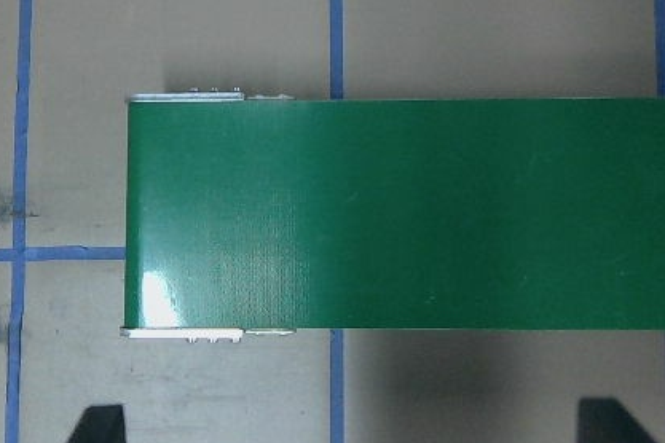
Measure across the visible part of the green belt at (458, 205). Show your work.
Real size ≈ 14.7 cm
Edge pixels: (458, 101), (459, 327)
Apparent size = √((459 − 458)² + (327 − 101)²) = 226 px
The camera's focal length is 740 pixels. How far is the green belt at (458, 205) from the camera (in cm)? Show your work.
Distance = focal length × real size / apparent size = 740 × 14.7 / 226 = 48.1 cm
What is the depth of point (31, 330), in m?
0.560
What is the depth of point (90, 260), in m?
0.562
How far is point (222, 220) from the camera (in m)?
0.489
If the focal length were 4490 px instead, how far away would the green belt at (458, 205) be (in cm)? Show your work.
Distance = focal length × real size / apparent size = 4490 × 14.7 / 226 = 292.0 cm
